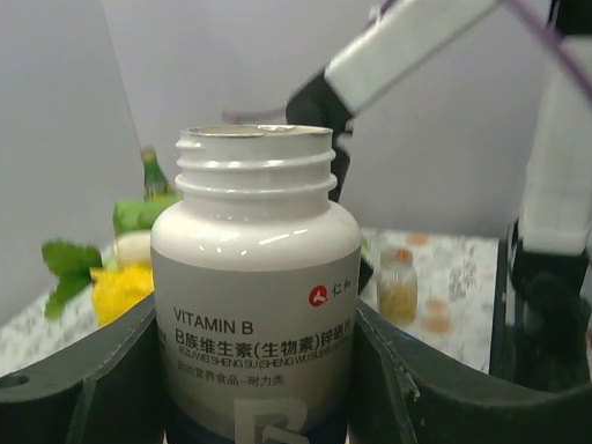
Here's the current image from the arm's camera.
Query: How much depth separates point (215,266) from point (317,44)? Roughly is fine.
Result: 680 millimeters
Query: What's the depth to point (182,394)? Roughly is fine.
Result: 101 millimeters
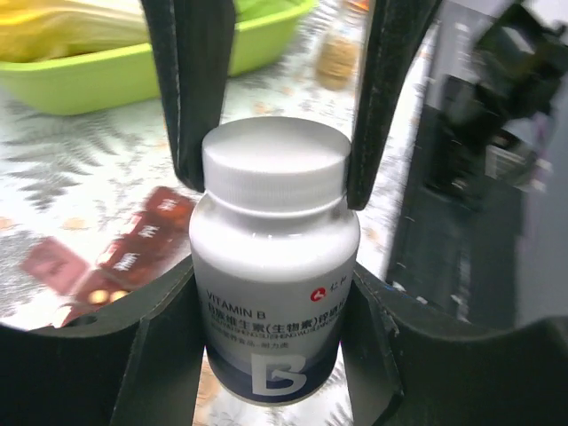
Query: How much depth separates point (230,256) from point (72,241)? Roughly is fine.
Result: 203 millimeters
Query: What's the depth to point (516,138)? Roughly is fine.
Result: 429 millimeters
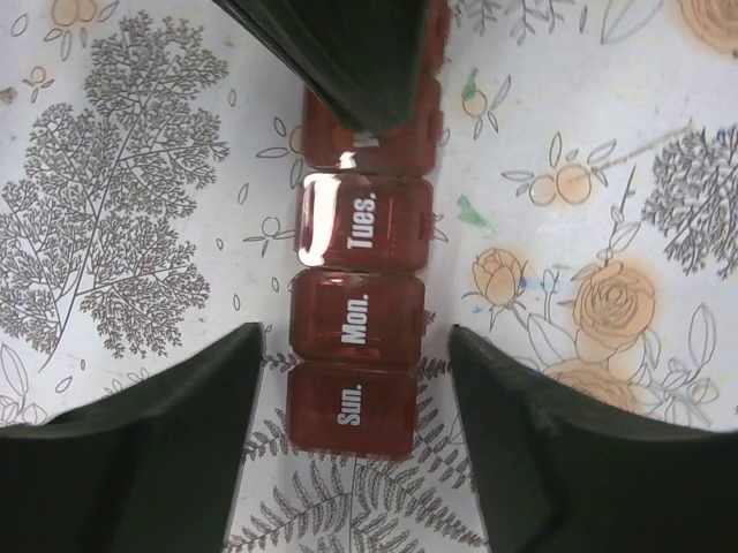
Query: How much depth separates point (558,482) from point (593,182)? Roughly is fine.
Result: 79 millimeters
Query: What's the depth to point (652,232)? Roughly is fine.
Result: 147 millimeters
